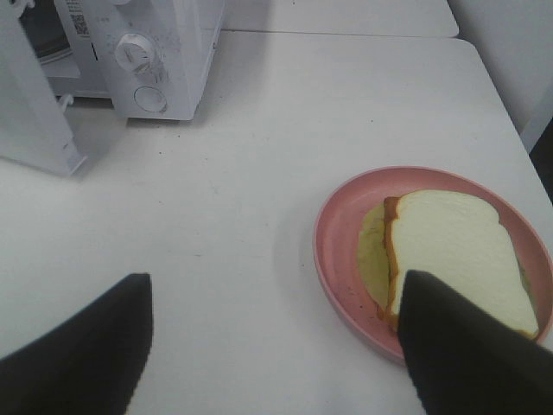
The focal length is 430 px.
the pink plate at [340, 230] sideways distance from gripper:
right by 68 mm
range to the sandwich at [454, 258]:
347 mm
TCP lateral offset to the sandwich at [454, 258]:
right by 146 mm
